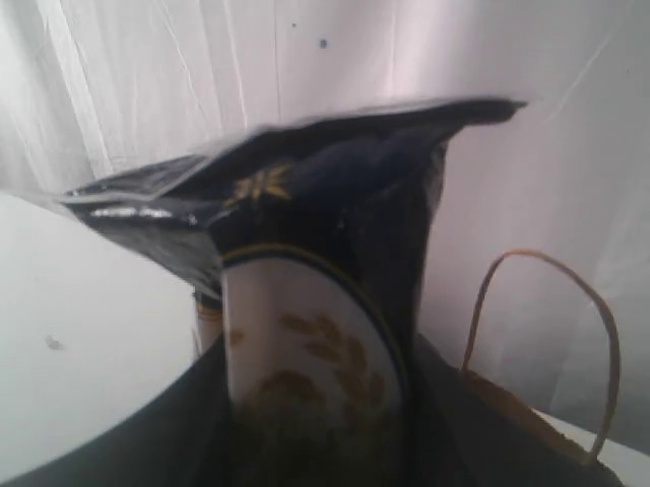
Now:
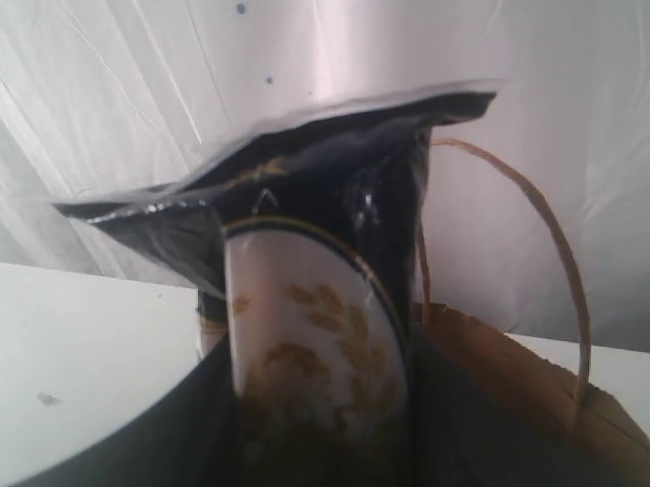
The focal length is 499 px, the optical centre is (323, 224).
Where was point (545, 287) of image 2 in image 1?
[532, 354]
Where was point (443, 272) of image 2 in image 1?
[442, 317]
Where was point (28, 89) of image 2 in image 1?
[97, 54]
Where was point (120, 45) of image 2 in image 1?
[200, 41]
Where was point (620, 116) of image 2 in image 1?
[637, 223]
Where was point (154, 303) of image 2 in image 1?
[166, 280]
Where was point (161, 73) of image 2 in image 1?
[231, 76]
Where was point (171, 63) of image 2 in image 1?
[243, 70]
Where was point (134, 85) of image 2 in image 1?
[202, 79]
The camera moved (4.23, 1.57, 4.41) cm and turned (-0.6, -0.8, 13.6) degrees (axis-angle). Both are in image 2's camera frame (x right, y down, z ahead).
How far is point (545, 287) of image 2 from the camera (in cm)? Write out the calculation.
Same point in image 1: (532, 354)
Lens distortion: small
With the camera's turn undone = (532, 354) rotated by (0.6, 0.8, -13.6) degrees = (564, 296)
Shift in x = 564 - 545 = 19 px
Pixels from centre = 564 - 323 = 241 px
Depth = (focal length * move right - pixels from centre * move ahead) / shift = (499 * 4.23 - 241 * 4.41) / 19 = (2110.77 - 1062.81) / 19 = 1047.96 / 19 = 55.2 cm
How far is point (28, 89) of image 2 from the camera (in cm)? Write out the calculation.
Same point in image 1: (97, 54)
Lens distortion: small
With the camera's turn undone = (97, 54) rotated by (0.6, 0.8, -13.6) degrees = (71, 106)
Shift in x = 71 - 28 = 43 px
Pixels from centre = 71 - 323 = -252 px
Depth = (focal length * move right - pixels from centre * move ahead) / shift = (499 * 4.23 - (-252) * 4.41) / 43 = (2110.77 - (-1111.32)) / 43 = 3222.09 / 43 = 74.9 cm
